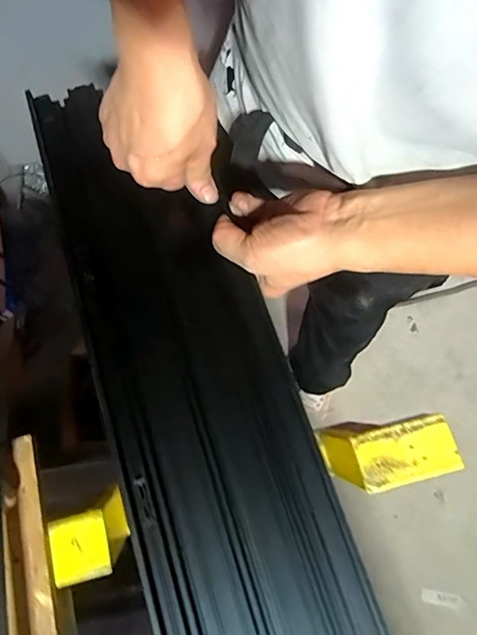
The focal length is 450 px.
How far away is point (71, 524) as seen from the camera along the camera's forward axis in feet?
1.19

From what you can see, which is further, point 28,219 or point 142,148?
point 28,219

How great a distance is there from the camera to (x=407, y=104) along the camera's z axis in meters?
0.28

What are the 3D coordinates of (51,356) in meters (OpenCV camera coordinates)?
(-0.529, 0.107, 1.248)

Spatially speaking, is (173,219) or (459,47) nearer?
(459,47)

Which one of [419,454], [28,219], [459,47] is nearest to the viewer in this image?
[459,47]

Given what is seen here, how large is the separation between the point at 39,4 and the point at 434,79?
85.0cm

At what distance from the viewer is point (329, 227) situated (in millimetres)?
341

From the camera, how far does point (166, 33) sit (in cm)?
27.9

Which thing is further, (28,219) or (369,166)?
(28,219)

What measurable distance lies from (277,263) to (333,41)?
0.16m

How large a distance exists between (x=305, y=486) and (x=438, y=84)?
0.29 meters

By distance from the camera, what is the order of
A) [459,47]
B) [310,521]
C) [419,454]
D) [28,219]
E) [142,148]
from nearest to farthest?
[459,47], [142,148], [310,521], [419,454], [28,219]

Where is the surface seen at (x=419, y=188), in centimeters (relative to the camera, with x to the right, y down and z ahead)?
(12.9, -9.4, 33.1)

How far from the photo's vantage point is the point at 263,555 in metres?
0.36

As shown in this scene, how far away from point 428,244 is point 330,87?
125mm

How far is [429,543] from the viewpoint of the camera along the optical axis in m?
1.50

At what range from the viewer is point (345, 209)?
344mm

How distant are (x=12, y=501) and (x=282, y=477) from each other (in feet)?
0.67

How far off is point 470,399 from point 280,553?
3.952 ft

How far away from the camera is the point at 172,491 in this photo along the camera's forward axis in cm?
36.0

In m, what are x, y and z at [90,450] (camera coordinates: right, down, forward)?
(-0.347, 0.304, 1.061)

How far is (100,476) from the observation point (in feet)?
2.58
